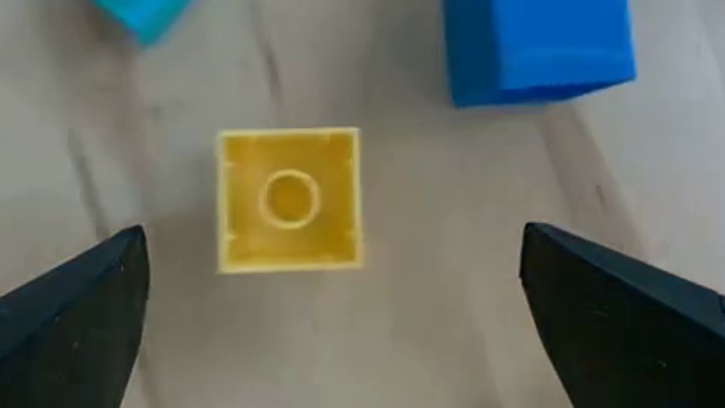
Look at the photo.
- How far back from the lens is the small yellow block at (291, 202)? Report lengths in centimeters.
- Approx. 13.2 centimeters
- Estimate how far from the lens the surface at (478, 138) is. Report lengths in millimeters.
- Approx. 162 millimeters
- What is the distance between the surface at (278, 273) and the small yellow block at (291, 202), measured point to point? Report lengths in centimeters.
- Approx. 2.9 centimeters
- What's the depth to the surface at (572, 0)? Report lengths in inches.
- Approx. 5.2 inches
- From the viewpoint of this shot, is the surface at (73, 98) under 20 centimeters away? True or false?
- True
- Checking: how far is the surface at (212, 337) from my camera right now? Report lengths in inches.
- Approx. 5.9 inches
